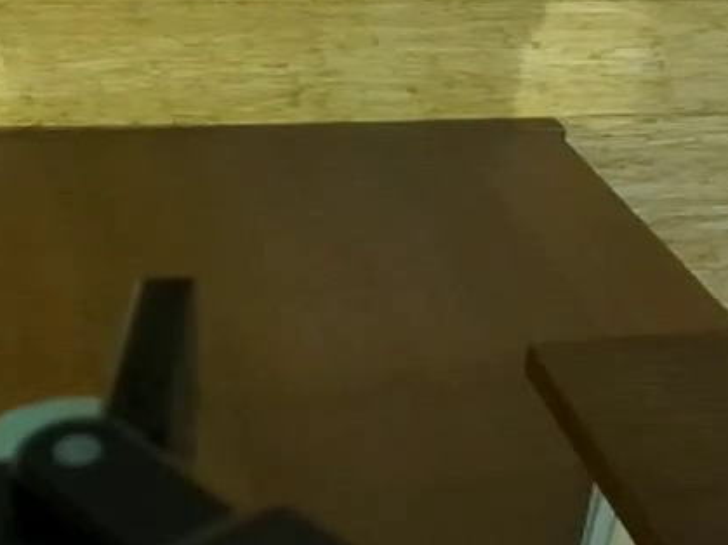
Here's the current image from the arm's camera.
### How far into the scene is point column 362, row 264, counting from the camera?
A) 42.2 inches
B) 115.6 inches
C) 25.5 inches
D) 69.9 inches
A

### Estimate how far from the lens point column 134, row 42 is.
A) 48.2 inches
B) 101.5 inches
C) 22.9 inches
A

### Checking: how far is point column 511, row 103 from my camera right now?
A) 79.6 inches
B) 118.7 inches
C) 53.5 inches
C

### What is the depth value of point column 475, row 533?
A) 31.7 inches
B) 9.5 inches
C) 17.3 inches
A

